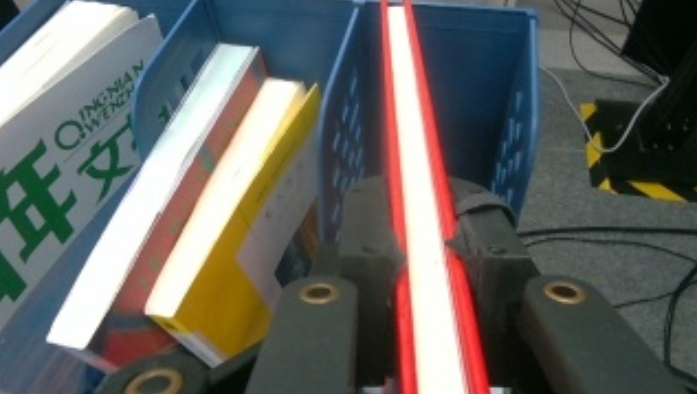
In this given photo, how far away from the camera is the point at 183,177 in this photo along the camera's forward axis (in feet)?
0.696

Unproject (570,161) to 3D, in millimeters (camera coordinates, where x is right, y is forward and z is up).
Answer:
(628, 1319, 99)

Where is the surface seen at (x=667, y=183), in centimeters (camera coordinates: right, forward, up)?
(86.5, 125.1, 3.6)

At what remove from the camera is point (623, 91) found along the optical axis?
1465 millimetres

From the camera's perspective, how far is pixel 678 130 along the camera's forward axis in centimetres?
125.0

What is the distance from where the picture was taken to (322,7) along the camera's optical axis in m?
0.237

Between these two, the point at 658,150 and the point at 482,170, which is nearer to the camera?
the point at 482,170

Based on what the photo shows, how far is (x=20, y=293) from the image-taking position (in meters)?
0.240

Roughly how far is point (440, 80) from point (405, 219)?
0.187m

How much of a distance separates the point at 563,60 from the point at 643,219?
0.629 m

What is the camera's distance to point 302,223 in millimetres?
299

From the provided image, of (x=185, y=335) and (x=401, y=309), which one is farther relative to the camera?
(x=185, y=335)

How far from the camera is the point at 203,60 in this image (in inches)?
9.88

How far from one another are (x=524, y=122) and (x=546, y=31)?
167.1cm

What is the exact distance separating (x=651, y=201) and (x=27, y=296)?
4.531ft

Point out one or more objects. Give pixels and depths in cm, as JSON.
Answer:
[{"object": "wide white paperback", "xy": [7, 192], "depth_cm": 22.0}]

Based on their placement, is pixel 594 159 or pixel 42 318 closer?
pixel 42 318

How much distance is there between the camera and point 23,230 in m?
0.232
